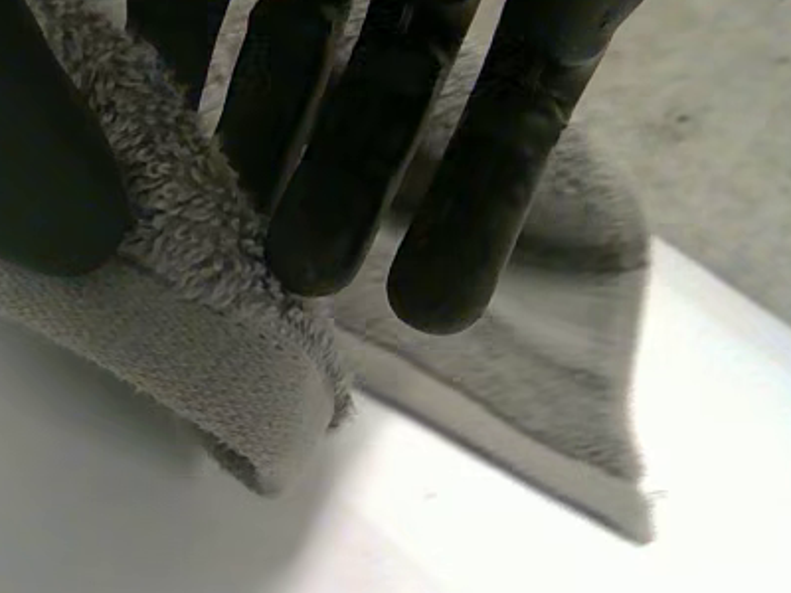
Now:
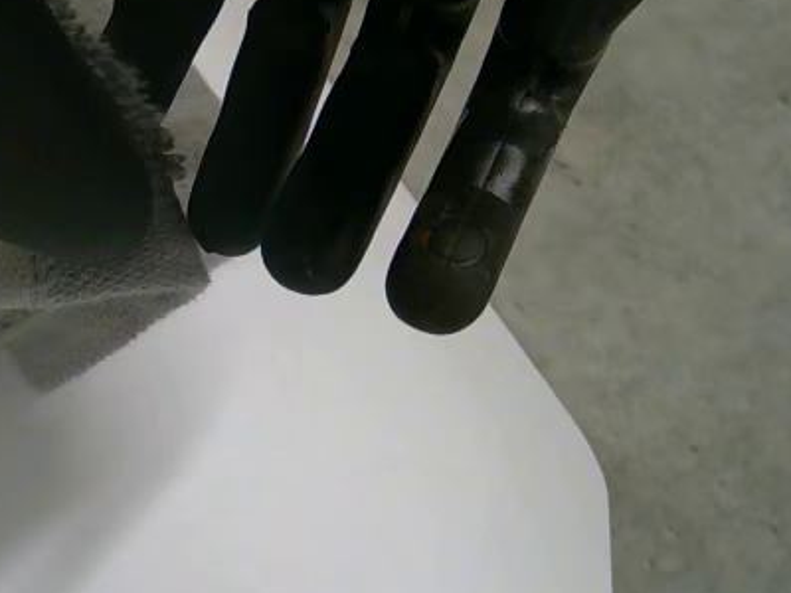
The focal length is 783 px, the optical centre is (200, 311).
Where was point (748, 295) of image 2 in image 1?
out of view
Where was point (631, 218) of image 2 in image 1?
out of view
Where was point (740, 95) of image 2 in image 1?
out of view
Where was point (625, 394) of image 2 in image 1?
out of view
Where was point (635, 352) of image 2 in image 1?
out of view
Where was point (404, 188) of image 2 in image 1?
[778, 322]
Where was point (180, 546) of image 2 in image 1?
out of view
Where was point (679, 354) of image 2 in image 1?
out of view
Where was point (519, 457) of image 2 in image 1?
out of view
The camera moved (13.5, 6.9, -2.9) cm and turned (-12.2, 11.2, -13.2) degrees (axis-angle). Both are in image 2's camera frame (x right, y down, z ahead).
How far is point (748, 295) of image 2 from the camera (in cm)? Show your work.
Match in image 1: out of view, so can't triangulate
Estimated depth: about 58.4 cm
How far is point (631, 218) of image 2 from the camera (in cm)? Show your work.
Match in image 1: out of view, so can't triangulate
Estimated depth: about 60.2 cm
